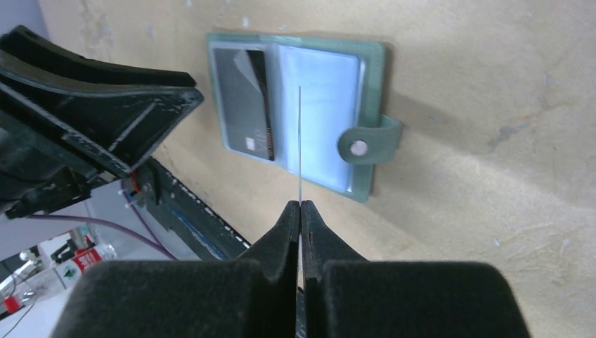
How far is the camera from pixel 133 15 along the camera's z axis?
0.323 m

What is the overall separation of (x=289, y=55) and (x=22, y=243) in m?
1.056

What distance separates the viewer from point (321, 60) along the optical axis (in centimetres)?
18.6

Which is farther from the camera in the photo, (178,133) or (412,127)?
(178,133)

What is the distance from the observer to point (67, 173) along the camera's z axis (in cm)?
40.4

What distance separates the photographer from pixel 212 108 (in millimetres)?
297

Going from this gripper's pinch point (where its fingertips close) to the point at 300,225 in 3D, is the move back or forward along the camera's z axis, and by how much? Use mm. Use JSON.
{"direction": "back", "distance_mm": 42}

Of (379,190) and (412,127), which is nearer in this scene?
(412,127)

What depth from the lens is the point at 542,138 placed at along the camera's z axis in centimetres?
14.0

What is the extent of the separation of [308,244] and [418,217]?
132mm

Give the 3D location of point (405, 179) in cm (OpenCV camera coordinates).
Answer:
(6.5, 0.4, 19.4)

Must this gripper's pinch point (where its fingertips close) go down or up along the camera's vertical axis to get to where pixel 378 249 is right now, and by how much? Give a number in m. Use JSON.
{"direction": "down", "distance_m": 0.042}

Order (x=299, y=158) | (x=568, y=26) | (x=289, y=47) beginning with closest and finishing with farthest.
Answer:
1. (x=568, y=26)
2. (x=289, y=47)
3. (x=299, y=158)

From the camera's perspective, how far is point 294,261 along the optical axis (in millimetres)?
79

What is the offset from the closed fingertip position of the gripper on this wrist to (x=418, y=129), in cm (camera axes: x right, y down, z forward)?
(6.8, -4.1, 2.6)

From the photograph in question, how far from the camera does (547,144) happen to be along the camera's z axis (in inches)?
5.51

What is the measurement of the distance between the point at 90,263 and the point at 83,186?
473mm

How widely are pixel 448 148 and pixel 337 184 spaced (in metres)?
0.078

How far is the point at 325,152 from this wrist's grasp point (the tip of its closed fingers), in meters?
0.072

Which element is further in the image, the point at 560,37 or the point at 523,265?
the point at 523,265

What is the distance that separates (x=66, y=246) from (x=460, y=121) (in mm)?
1895

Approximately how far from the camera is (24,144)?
20.1 cm

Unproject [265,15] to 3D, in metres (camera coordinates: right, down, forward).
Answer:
(-0.027, -0.112, 0.213)

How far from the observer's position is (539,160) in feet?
0.473

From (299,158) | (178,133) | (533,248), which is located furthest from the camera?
(178,133)

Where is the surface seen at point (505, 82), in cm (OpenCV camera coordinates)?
(9.4, -4.3, 14.1)

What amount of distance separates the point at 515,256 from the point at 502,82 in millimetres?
96
